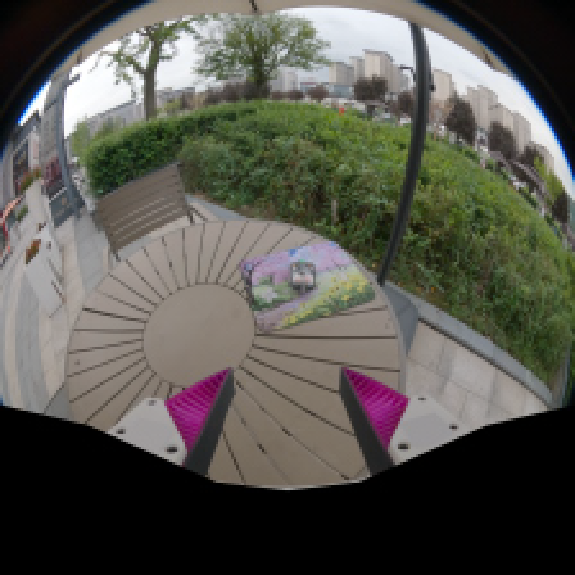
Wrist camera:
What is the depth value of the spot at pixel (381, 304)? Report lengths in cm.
46.9 cm

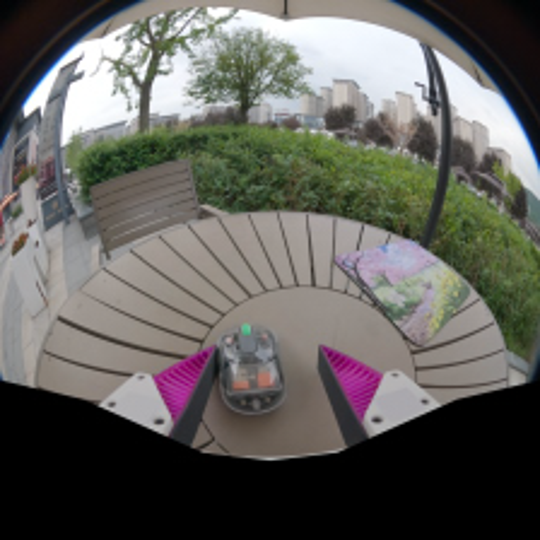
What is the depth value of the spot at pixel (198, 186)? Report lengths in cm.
229.0 cm

